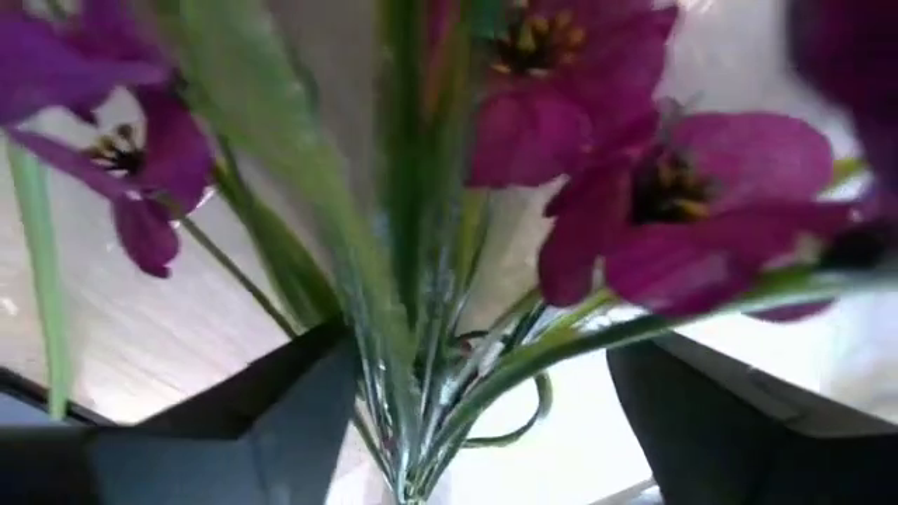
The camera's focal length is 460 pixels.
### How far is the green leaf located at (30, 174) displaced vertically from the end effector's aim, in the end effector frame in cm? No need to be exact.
Shift 4 cm up to line up.

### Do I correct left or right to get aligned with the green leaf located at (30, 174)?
Pretty sure it's left.

